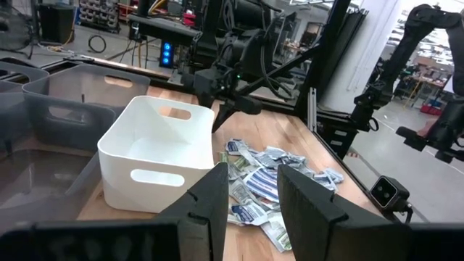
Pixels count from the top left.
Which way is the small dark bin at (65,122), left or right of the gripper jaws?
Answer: left
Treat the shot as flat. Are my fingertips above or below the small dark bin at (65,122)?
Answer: below
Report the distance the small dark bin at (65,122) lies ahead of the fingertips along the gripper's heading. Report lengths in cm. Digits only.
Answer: 24.0
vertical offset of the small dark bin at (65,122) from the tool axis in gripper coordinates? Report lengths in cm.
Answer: down 5.0
